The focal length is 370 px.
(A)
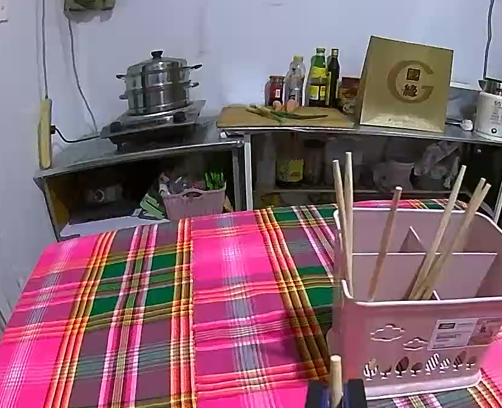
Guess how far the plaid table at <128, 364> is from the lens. 34.1 centimeters
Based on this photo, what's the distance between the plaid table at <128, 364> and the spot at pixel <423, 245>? 30.7 centimeters
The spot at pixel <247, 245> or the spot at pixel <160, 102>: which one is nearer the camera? the spot at pixel <247, 245>
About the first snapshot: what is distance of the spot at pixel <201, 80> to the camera 153.0 centimeters
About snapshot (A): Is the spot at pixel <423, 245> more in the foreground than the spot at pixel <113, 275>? yep
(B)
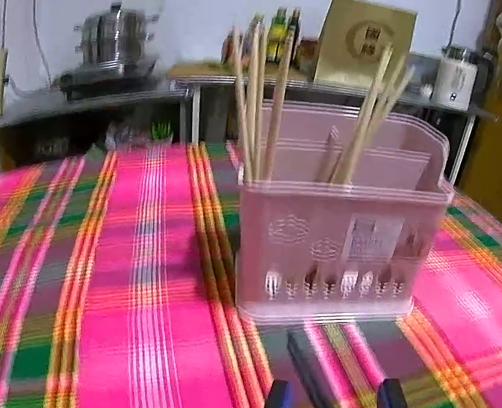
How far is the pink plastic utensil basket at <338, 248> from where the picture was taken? 24.3 centimeters
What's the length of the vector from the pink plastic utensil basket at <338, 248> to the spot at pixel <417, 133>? 12.8 centimeters
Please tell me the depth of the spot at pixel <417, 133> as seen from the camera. 28.6 centimeters
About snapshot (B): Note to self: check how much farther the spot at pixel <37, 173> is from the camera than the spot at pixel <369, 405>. 32.5 centimeters
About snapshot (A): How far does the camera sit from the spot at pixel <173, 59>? 124.7 centimeters
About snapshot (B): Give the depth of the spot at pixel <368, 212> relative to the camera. 22.9 centimeters
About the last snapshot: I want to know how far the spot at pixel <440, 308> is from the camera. 28.2 centimeters
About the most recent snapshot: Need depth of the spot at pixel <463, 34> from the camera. 147.7 centimeters
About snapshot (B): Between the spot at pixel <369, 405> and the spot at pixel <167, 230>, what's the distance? 26.0 centimeters
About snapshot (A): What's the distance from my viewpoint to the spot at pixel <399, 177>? 153.2 centimeters
